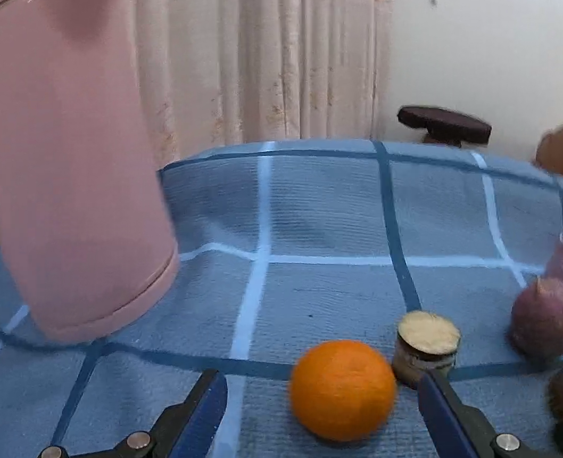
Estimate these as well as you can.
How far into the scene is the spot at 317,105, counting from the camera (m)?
1.580 m

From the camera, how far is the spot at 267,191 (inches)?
10.9 in

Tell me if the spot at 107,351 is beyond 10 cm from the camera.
Yes

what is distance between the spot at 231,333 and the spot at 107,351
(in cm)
8.3 cm

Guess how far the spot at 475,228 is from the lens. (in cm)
25.7 cm

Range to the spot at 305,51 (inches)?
53.8 in

